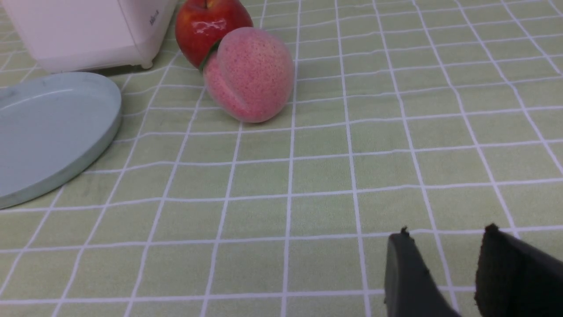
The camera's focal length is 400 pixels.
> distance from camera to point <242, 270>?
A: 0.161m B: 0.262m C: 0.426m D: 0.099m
B: 0.262m
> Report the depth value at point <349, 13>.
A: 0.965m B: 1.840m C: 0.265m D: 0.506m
D: 0.506m
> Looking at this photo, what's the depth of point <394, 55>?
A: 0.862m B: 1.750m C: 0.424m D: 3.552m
C: 0.424m
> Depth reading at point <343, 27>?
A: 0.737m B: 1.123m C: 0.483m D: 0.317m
C: 0.483m
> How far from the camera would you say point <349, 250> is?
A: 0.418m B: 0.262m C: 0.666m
B: 0.262m
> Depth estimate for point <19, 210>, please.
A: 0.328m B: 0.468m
A: 0.328m
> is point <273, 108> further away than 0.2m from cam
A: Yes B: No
A: Yes
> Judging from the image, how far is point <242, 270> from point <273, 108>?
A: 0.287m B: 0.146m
B: 0.146m
